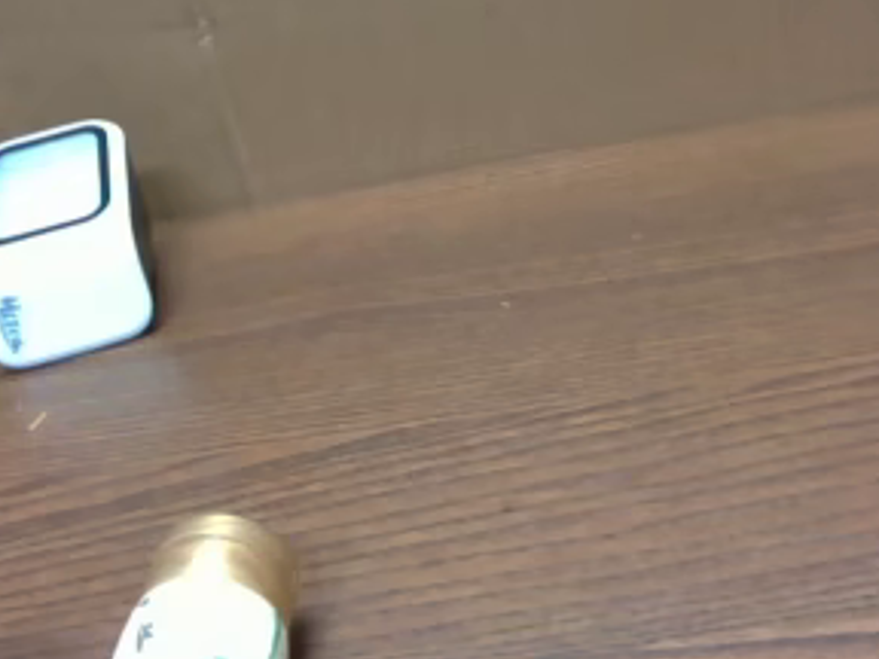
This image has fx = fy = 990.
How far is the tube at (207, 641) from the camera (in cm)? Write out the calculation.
True size ~ 4.7 cm
Endpoints: (124, 629), (284, 652)
Size in pixels = sqrt((284 - 124)**2 + (652 - 629)**2) = 162 px
Depth = focal length * true size / size in pixels = 990 * 4.7 / 162 = 28.7 cm
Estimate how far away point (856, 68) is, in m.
0.62
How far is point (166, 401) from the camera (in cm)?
47.5
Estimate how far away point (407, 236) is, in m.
0.58
